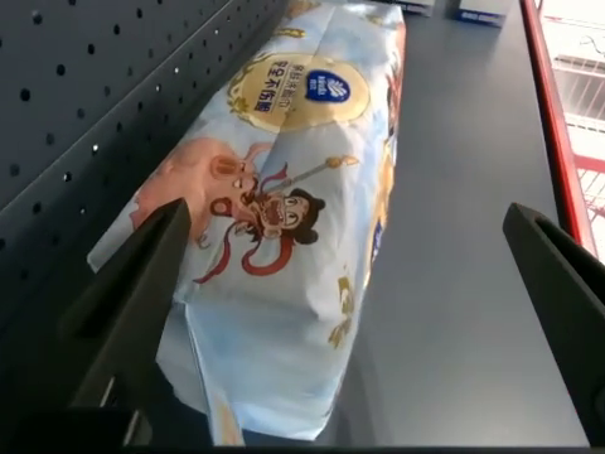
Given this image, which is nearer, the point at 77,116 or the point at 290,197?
the point at 290,197

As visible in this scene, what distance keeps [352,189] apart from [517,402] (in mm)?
139

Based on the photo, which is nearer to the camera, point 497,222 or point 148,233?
point 148,233

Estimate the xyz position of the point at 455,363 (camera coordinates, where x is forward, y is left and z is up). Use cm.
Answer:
(20.1, -7.7, -6.9)

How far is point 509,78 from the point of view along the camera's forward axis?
39.3 cm

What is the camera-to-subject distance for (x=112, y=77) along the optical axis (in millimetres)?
270

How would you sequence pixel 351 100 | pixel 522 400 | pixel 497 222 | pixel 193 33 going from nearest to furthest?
pixel 351 100, pixel 522 400, pixel 497 222, pixel 193 33

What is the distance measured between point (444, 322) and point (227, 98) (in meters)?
0.16

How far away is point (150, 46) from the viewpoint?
0.30m

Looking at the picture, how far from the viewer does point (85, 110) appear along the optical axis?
9.93 inches

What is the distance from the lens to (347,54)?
0.18m

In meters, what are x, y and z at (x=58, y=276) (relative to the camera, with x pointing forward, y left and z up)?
(0.241, 0.140, -0.029)

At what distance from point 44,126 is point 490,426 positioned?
272 mm

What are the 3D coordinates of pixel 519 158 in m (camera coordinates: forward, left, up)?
(0.308, -0.168, 0.053)

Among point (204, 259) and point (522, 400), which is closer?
point (204, 259)

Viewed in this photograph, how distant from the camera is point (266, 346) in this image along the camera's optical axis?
110mm

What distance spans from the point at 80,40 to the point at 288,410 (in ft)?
0.77

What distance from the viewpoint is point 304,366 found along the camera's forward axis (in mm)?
114

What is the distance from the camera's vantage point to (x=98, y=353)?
0.244 feet

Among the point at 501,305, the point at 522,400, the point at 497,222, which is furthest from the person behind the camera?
the point at 497,222

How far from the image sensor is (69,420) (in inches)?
2.46

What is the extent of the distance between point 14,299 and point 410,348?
0.21 meters

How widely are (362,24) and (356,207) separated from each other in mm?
124
